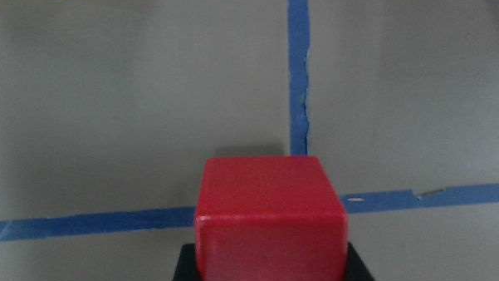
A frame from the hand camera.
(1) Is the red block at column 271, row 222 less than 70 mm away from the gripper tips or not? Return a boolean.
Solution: true
